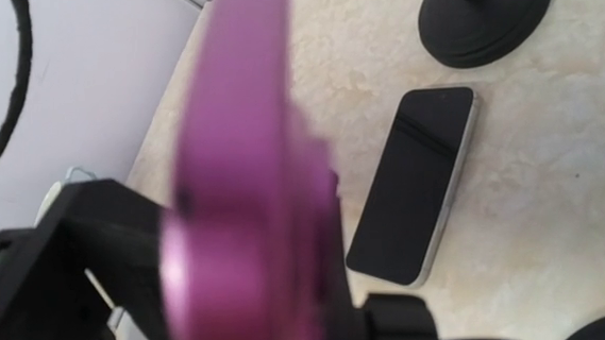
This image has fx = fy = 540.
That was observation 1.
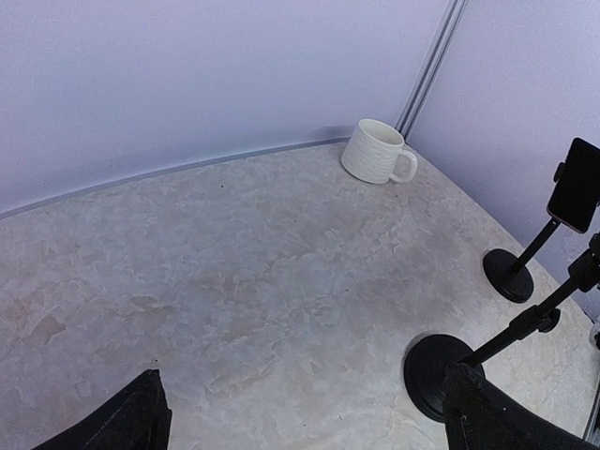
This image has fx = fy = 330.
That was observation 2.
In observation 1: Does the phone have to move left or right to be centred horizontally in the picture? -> left
